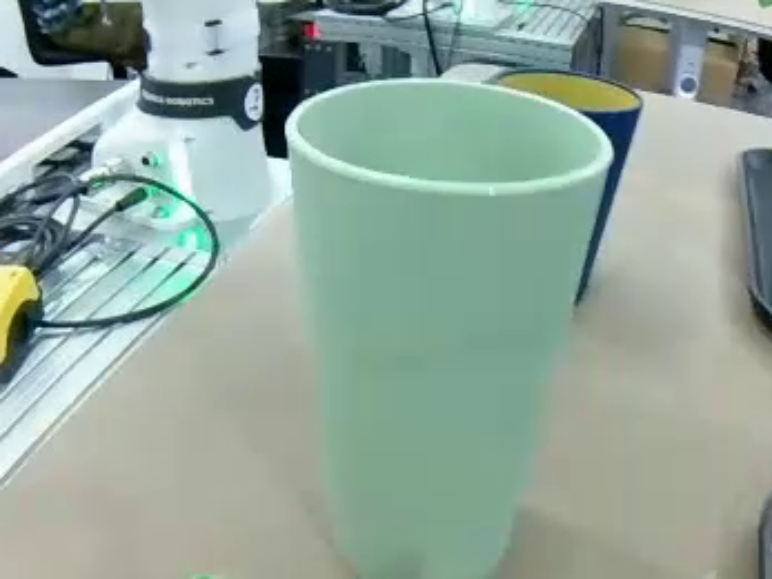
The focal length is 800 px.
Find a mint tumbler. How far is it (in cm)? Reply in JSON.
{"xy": [448, 337], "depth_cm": 19.9}
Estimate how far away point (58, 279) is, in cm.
68.5
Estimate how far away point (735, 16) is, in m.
1.473
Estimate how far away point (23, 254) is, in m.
0.685
